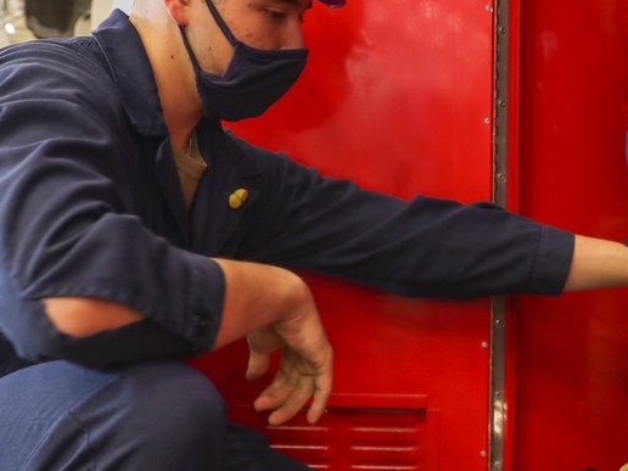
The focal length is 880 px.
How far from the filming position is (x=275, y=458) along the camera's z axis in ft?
5.58

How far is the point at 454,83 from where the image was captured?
1824mm

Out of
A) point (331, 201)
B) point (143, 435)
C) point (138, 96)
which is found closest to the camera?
point (143, 435)

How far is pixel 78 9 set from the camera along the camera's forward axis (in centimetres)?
899

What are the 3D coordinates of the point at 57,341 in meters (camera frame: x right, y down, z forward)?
(-0.31, 0.13, 1.12)

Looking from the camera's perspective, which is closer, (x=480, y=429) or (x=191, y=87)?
(x=191, y=87)

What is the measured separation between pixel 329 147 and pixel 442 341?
18.7 inches

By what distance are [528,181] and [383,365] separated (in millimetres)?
510

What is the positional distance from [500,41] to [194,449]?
3.54 feet

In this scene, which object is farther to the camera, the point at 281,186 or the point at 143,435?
the point at 281,186

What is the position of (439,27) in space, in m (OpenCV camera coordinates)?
(0.26, -0.44, 1.82)

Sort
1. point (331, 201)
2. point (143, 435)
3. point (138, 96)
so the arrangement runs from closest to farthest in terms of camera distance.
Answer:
1. point (143, 435)
2. point (138, 96)
3. point (331, 201)

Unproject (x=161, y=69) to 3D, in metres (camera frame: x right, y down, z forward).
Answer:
(-0.26, -0.28, 1.54)

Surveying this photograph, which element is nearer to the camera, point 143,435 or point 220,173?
point 143,435

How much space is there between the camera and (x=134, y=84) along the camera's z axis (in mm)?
1491

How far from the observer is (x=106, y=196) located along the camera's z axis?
1181 mm

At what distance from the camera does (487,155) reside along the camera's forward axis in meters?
1.82

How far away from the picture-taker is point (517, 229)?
168 cm

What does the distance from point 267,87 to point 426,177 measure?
1.47 feet

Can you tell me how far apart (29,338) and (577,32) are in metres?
1.34

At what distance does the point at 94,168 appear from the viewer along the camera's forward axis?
123 cm

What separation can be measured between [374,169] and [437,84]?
8.8 inches

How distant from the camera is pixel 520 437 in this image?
6.28 ft
